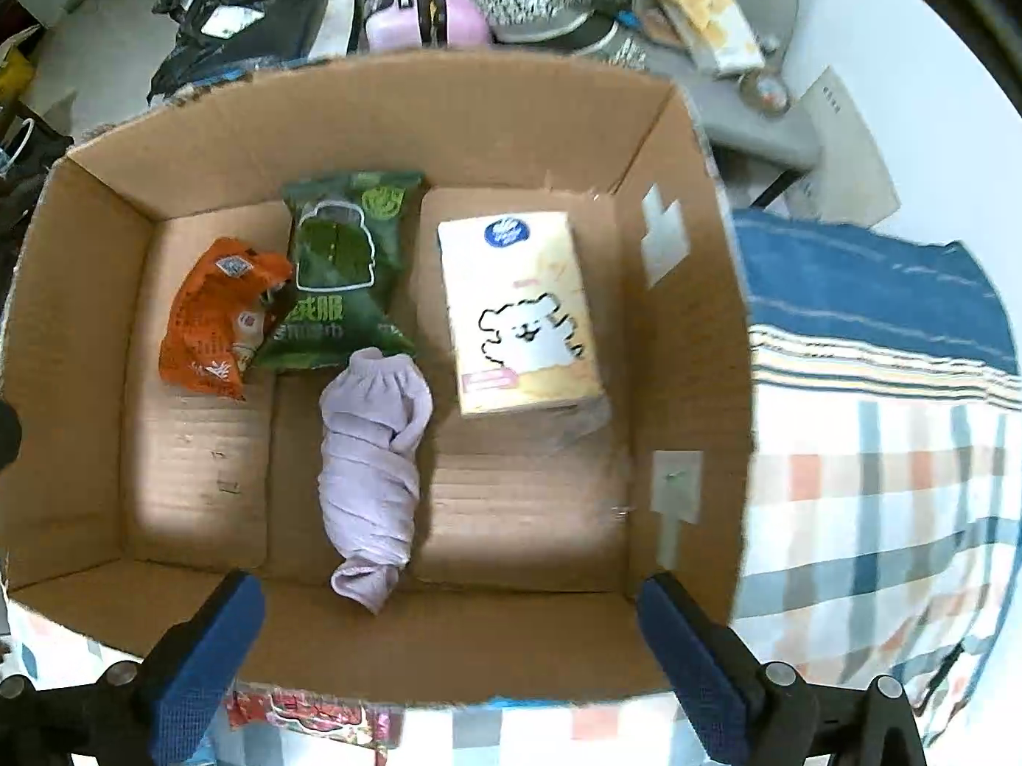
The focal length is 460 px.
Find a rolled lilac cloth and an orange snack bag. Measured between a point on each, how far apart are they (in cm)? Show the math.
Rolled lilac cloth: pixel (372, 462), depth ~ 20.1 cm
Orange snack bag: pixel (217, 314), depth ~ 21.0 cm
Offset across the image ~ 11.5 cm
Depth offset = 21.0 - 20.1 = 0.9 cm
Straight-line distance = sqrt(offset across the image**2 + depth offset**2) = sqrt(11.5**2 + 0.9**2) = 11.5 cm
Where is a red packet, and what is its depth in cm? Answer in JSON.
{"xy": [313, 719], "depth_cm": 22.8}
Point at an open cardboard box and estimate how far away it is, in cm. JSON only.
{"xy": [77, 388], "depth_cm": 20.8}
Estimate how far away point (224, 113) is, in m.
0.163
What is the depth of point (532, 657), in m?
0.161
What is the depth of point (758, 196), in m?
0.854
